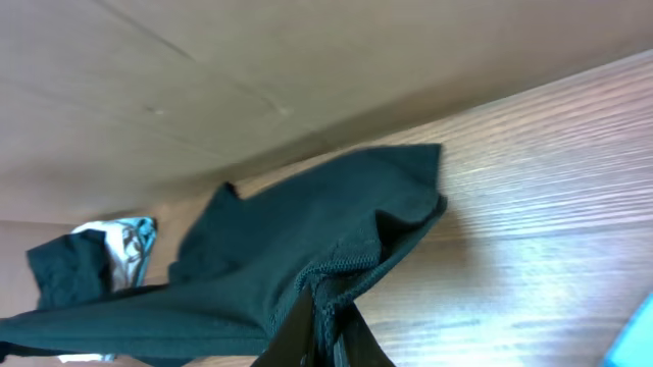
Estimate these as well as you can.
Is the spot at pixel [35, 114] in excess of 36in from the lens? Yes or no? no
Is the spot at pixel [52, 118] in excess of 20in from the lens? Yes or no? no
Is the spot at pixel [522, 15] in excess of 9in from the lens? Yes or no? yes
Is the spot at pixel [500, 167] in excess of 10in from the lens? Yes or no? yes
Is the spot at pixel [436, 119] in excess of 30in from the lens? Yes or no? no
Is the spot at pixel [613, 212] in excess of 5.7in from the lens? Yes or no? yes
